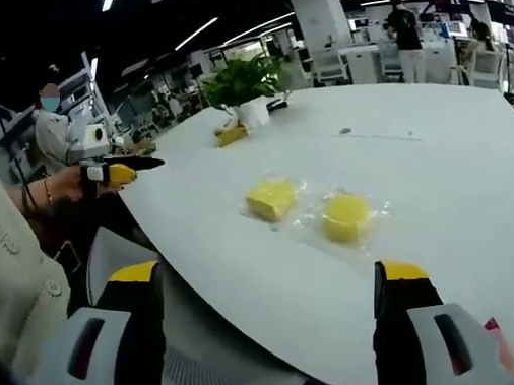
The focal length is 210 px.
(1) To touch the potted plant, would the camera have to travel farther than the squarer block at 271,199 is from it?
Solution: Yes
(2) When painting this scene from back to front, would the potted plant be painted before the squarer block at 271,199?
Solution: Yes
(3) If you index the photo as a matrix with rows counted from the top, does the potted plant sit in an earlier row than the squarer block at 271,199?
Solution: Yes
